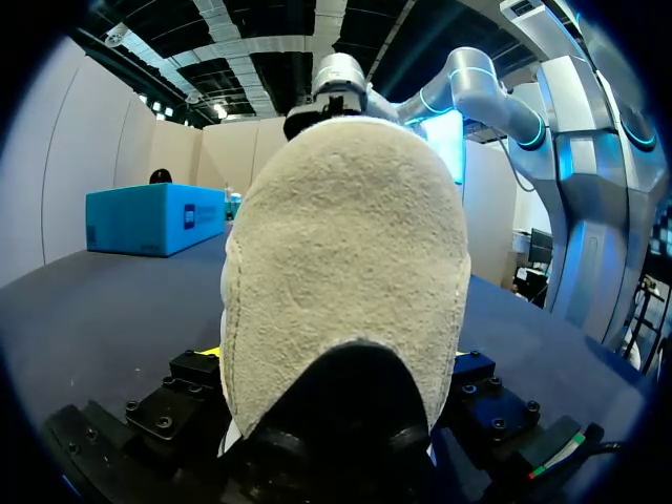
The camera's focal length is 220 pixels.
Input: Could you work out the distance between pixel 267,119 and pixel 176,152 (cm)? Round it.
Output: 116
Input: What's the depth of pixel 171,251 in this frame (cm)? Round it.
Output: 35
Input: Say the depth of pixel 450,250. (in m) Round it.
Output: 0.05
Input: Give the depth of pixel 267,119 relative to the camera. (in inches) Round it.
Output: 84
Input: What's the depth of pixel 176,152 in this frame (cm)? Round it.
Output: 191
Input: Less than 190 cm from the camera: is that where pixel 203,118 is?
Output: No.
